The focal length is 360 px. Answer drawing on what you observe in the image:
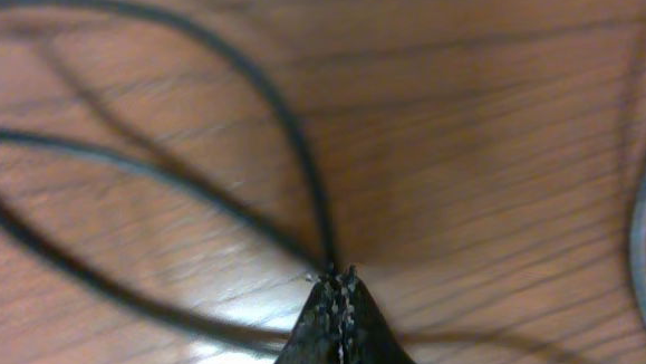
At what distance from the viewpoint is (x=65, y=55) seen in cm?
11.7

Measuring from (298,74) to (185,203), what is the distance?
0.056 meters

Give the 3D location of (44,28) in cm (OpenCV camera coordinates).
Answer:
(-8.9, -4.9, 11.6)

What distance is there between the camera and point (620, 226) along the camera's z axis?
0.114 metres

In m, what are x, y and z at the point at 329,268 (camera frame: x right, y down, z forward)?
(0.002, 0.029, 0.120)

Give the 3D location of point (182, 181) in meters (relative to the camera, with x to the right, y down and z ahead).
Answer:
(-0.046, 0.000, 0.119)

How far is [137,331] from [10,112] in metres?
0.084

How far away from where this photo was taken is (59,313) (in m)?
0.125

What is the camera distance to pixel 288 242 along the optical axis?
11.9 cm

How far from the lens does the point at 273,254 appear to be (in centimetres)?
12.0

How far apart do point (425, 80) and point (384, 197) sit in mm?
39

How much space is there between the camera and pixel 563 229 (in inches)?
4.54

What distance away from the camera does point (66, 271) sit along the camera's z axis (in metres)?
0.123

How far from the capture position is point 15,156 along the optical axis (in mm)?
120

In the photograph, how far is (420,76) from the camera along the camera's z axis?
0.370 feet

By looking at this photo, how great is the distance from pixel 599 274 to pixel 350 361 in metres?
0.101

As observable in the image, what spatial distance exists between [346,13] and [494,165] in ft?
0.219

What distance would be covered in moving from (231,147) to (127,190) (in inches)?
1.48
